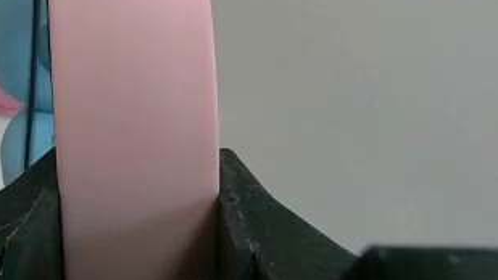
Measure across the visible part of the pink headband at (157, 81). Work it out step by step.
Physical size ≈ 2.8 cm
Opposite edges: (53, 86), (216, 79)
Size in pixels = √((216 - 53)² + (86 - 79)²) = 163 px
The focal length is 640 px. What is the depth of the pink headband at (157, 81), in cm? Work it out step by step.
Distance from the camera = focal length × physical size / size in pixels = 640 × 2.8 / 163 = 11.0 cm
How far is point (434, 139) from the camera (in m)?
0.742
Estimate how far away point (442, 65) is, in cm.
74.0
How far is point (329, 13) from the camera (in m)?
0.811
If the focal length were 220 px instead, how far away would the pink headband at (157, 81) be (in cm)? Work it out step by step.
Distance from the camera = focal length × physical size / size in pixels = 220 × 2.8 / 163 = 3.8 cm
